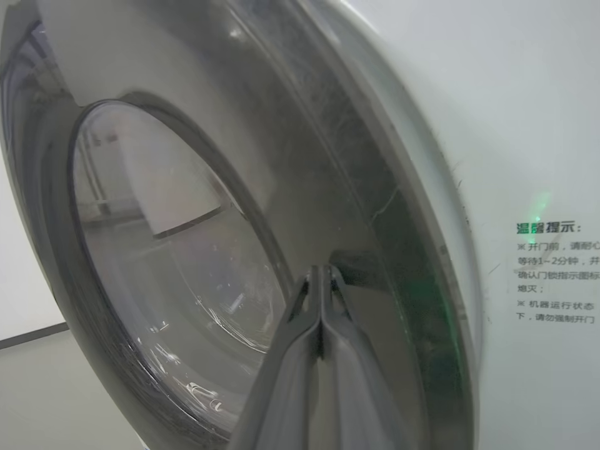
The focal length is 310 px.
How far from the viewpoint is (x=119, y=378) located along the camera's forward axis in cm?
32.7

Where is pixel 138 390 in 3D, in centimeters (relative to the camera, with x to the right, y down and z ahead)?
(-17.0, 17.5, 32.4)

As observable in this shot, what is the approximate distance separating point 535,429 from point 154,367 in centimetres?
33.6

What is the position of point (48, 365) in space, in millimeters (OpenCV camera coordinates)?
(-830, 464, 1008)

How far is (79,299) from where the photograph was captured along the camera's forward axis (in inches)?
12.83

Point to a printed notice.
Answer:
(557,272)

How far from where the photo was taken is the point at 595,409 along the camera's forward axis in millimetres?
118

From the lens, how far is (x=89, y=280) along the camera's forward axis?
0.328 metres

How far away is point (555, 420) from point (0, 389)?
1391 millimetres

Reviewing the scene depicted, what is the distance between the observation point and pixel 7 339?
3.764 ft

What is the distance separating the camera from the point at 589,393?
0.117 meters

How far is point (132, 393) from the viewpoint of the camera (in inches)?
12.72

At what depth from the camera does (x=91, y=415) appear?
765mm
